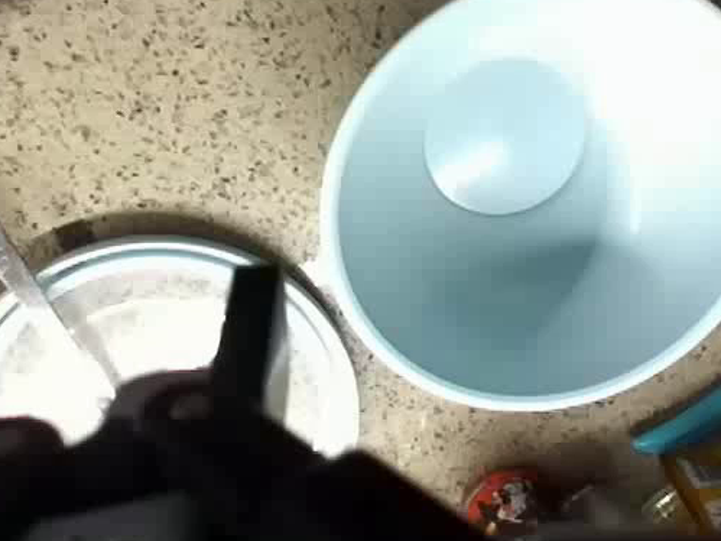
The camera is 43.5 cm above the counter.
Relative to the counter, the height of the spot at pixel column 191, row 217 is 0.0 cm.
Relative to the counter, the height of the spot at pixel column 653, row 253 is 3.6 cm.
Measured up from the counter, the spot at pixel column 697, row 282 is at 6.5 cm.
